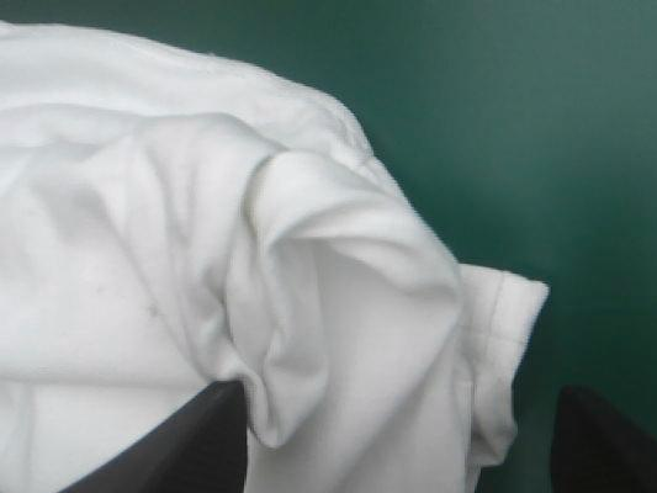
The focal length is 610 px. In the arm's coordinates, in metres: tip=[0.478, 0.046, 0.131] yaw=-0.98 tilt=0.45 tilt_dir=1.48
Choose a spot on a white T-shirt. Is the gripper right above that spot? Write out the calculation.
White T-shirt: at (206, 227)
Where the gripper would land: (412, 415)
Error right in the picture ≈ -0.036 m
Error up in the picture ≈ 0.040 m
Picture right, in the arm's axes = (cos(yaw), sin(yaw)) = (cos(-0.98), sin(-0.98)) = (0.557, -0.830)
Picture up, in the arm's axes = (-sin(yaw), cos(yaw)) = (0.830, 0.557)
Move = error right × picture right + error up × picture up = -0.036 × (0.557, -0.830) + 0.040 × (0.830, 0.557) = (0.013, 0.052) m
Target = tip + move = (0.478, 0.046) + (0.013, 0.052) = (0.491, 0.098) m
Distance to move = √(0.013² + 0.052²) = 0.054 m
Lined up (within 0.02 m)? 0.054 ≥ 0.02, so no
